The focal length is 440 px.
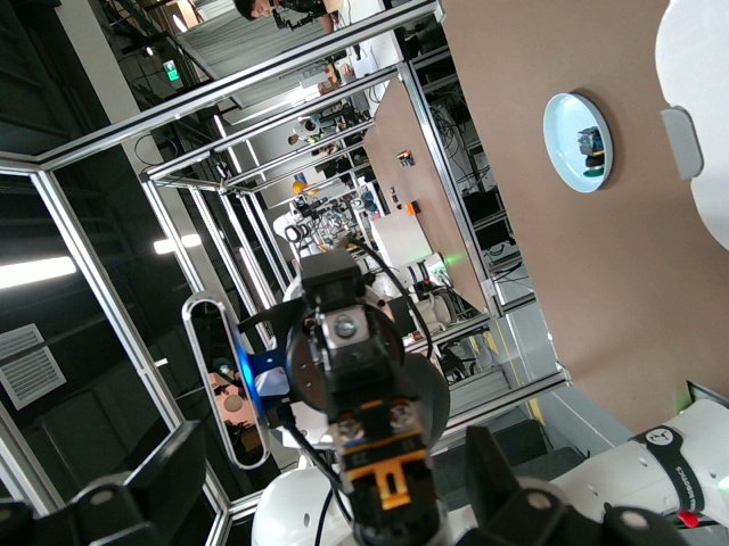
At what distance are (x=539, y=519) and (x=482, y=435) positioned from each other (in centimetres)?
4.0

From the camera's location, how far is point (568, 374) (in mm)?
1347

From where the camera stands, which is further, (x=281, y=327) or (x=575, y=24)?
(x=575, y=24)

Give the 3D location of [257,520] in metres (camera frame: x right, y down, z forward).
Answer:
(-0.133, 0.299, 0.532)

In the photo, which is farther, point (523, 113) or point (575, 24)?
point (523, 113)

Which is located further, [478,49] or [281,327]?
[478,49]

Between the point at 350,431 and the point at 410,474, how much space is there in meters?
0.024

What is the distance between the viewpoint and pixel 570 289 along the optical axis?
1104 mm

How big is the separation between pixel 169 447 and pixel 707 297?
763 millimetres

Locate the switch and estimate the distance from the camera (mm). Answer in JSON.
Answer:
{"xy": [388, 470], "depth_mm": 133}

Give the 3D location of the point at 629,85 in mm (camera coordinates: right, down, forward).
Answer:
(377, -273, 629)

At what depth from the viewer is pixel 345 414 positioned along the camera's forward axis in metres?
0.136

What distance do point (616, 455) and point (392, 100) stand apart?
6.322 feet

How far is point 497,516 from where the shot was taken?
10.0cm

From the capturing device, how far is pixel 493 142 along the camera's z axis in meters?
1.199

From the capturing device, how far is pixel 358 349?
0.528ft

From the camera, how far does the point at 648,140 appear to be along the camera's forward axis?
63.7 cm

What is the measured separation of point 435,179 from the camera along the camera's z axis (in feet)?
6.661
